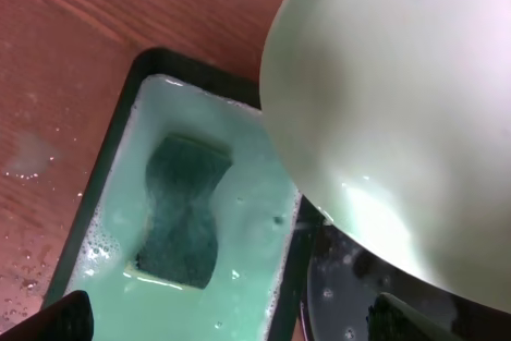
the black tray at (x=360, y=333) horizontal offset from tool tip (inches; count right as positive) = +4.8
forward distance from the gripper tips along the approach axis to the black tray at (x=360, y=333) (inches) = 6.6
the dark sponge left/right of gripper = left
lateral correction for the teal rectangular tray at (x=110, y=153) = left
axial distance tip to the teal rectangular tray at (x=110, y=153) (inches) = 8.2
the dark sponge forward separation from the jaw tips along the approach axis (inches) = 7.6
